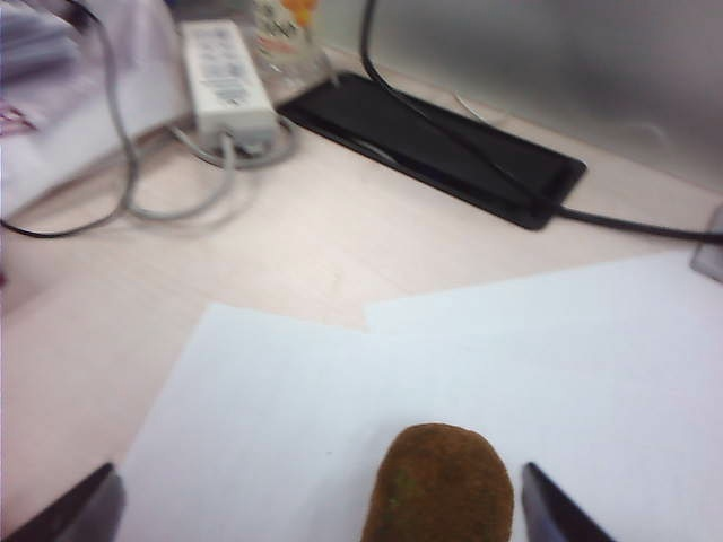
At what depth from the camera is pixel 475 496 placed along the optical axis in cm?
18.8

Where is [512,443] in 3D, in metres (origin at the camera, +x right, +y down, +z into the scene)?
(0.073, 0.088, 0.260)

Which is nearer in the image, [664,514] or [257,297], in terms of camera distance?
[664,514]

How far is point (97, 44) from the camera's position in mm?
429

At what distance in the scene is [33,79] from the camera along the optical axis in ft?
1.348

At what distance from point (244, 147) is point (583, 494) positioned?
326 millimetres

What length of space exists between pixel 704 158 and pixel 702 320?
16.9 cm

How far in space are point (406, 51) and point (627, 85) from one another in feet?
0.714

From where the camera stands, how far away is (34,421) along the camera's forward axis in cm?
25.3

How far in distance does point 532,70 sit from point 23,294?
0.440 meters

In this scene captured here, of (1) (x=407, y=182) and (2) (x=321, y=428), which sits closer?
(2) (x=321, y=428)

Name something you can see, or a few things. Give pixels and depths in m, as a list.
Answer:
- black flat slab [441,147]: 0.446 m
- kiwi [441,487]: 0.190 m
- power strip [226,72]: 0.442 m

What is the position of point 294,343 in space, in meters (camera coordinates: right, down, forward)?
(-0.042, 0.043, 0.295)

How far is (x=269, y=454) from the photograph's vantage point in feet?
0.813

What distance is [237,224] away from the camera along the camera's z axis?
36.8 cm

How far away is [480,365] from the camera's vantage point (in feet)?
0.961

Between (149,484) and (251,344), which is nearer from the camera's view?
(149,484)

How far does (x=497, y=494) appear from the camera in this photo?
0.191 meters
